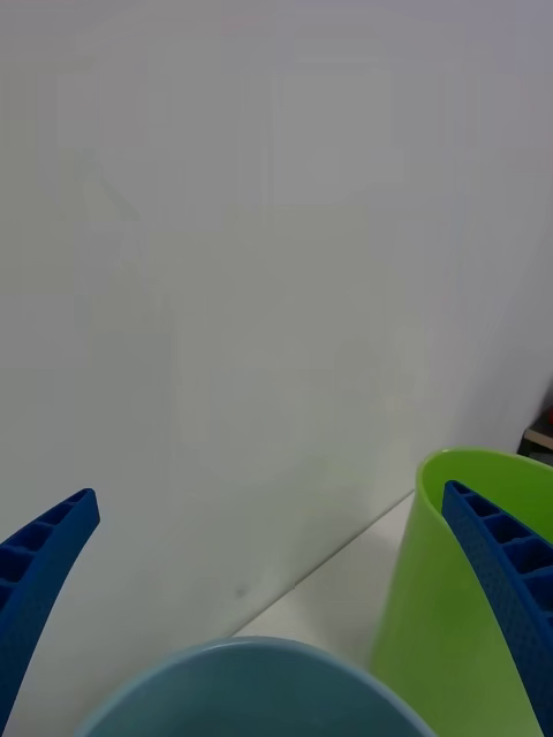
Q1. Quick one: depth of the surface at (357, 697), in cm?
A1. 20.5 centimeters

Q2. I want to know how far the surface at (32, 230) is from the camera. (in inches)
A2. 8.0 inches

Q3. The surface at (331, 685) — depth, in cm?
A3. 21.1 centimeters

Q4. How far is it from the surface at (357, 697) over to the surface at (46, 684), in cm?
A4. 22.1 centimeters

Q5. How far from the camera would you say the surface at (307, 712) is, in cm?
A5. 21.7 centimeters

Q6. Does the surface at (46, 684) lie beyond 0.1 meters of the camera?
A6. Yep

